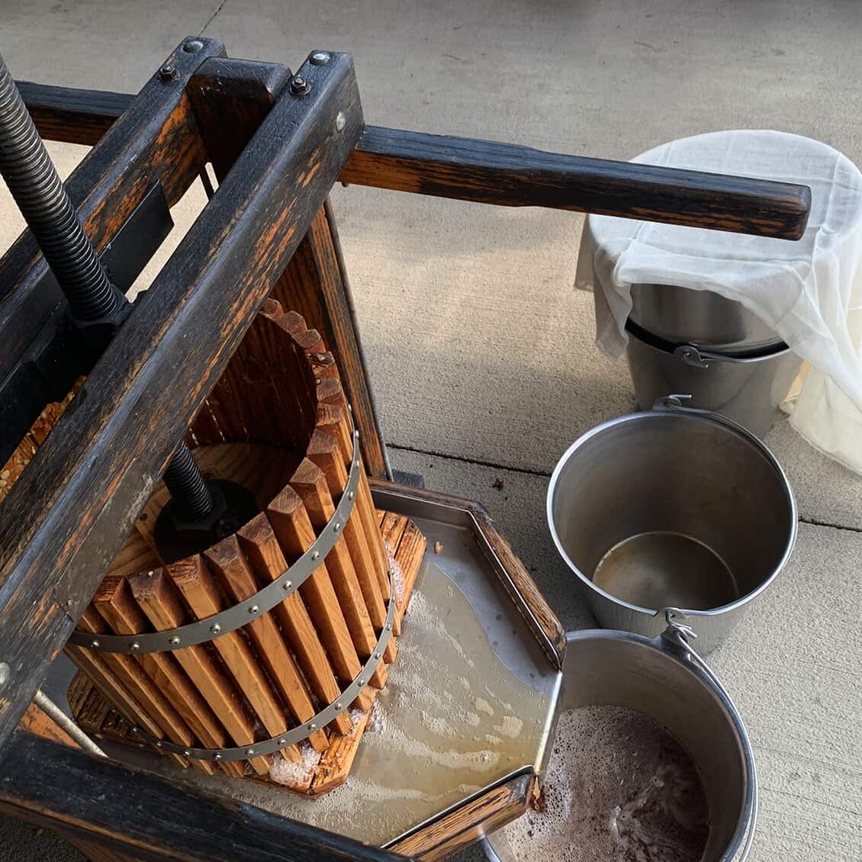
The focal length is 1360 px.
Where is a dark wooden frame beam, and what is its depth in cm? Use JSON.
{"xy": [503, 172], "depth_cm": 130.8}
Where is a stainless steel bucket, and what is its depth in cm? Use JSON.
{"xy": [671, 519], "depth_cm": 189.6}
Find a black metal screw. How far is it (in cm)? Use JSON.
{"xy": [188, 484], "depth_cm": 130.3}
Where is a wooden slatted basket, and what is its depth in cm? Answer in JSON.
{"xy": [280, 642], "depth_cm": 126.1}
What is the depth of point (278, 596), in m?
1.203
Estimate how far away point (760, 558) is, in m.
1.763
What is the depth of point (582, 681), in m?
1.647
